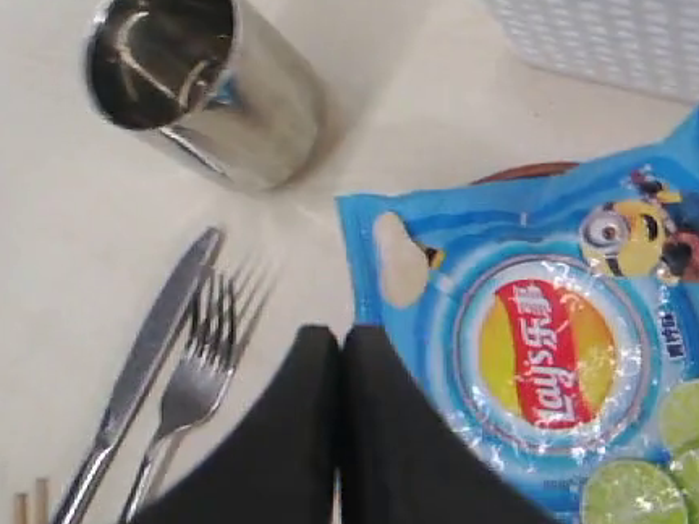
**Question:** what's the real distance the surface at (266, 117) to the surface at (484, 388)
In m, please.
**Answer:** About 0.125 meters

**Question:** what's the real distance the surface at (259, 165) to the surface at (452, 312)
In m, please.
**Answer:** About 0.104 meters

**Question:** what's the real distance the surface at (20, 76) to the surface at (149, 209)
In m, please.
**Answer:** About 0.122 meters

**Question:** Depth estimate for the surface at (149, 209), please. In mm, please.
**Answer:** About 361 millimeters

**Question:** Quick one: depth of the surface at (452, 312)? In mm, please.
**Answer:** About 255 millimeters

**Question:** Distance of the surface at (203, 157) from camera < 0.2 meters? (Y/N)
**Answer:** N

